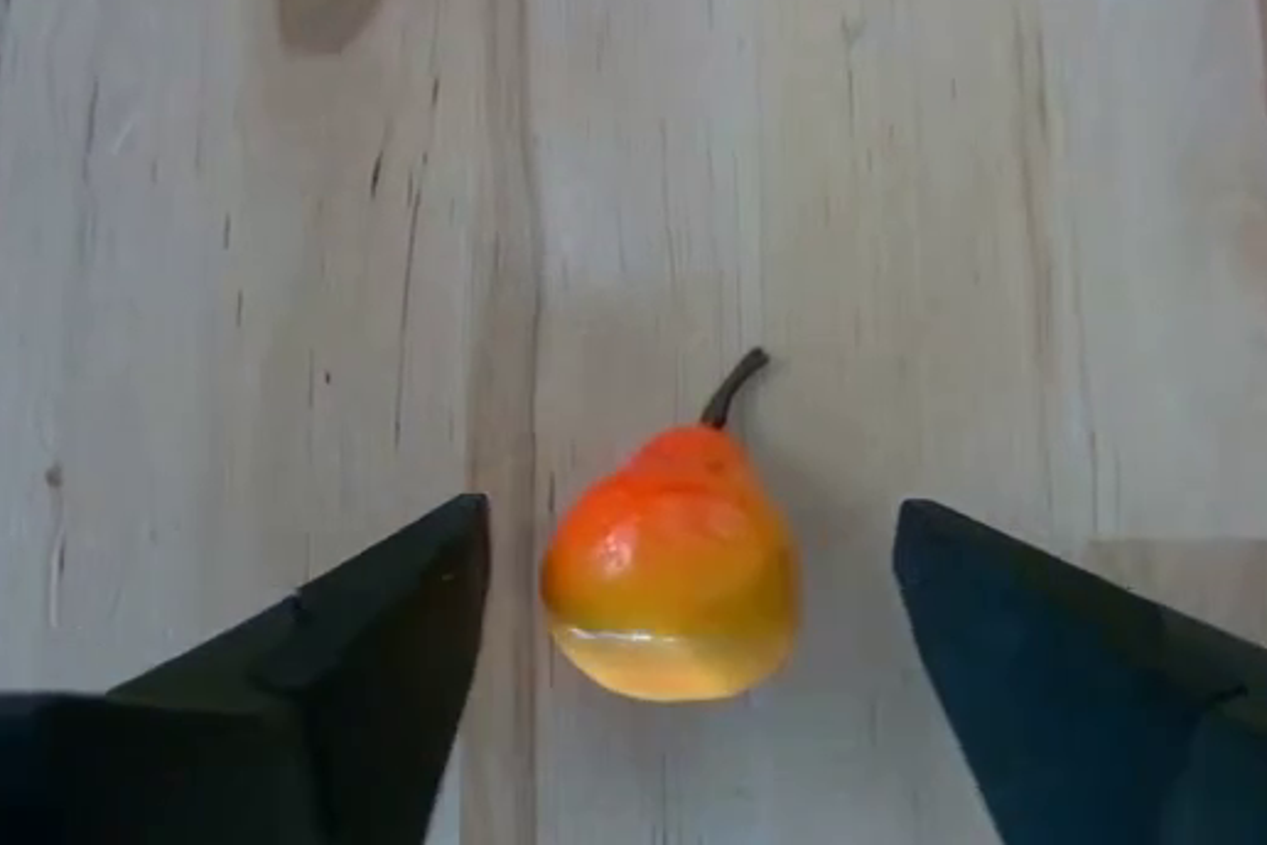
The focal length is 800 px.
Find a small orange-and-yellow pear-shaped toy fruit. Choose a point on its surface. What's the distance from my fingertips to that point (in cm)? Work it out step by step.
Where the fingertips would meet: at (695, 548), depth ~ 11.0 cm
Small orange-and-yellow pear-shaped toy fruit: at (669, 571), depth ~ 8.9 cm
Ahead = object depth - fingertip depth = 8.9 - 11.0 = -2.1 cm
Right of the fingertips ~ -0.5 cm
Down from the fingertips ~ -0.1 cm
Distance = sqrt(ahead**2 + right**2 + down**2) = sqrt((-2.1)**2 + (-0.5)**2 + (-0.1)**2) = 2.2 cm
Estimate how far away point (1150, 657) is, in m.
0.06
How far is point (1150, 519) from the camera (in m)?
0.12
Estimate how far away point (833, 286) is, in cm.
12.2
